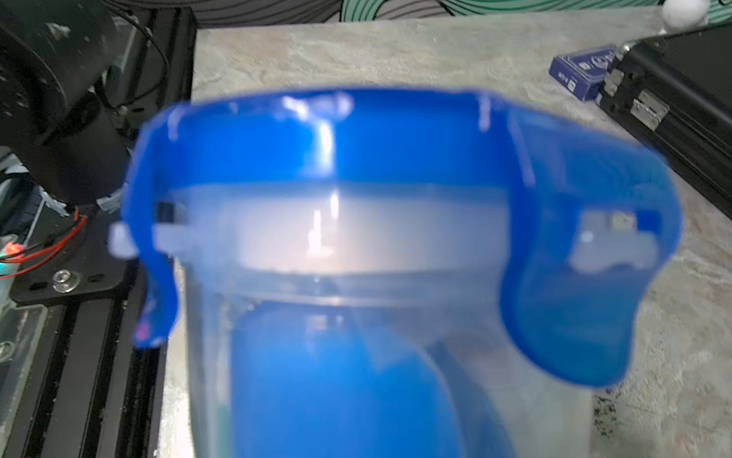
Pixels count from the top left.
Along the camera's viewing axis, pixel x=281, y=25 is 52.2 cm out.
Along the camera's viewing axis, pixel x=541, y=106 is 44.5 cm out.
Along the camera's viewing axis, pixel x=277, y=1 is 55.5 cm out.
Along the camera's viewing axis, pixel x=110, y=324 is 25.3 cm out.
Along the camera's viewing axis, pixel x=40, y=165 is 26.8 cm out.
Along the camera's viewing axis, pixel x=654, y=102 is 37.5 cm out.
